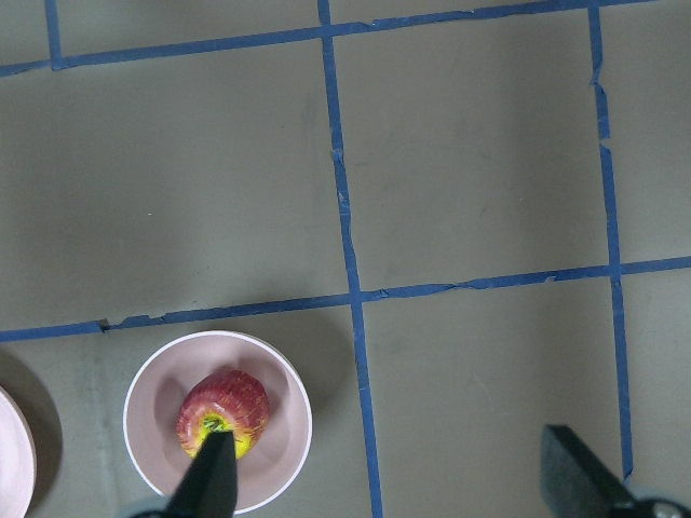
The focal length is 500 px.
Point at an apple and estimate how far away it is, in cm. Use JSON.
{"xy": [225, 414], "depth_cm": 40.5}
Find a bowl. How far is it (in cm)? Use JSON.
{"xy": [282, 379], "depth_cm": 45.3}
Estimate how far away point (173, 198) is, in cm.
44.9
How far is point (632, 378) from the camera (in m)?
0.457
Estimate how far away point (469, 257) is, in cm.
45.0
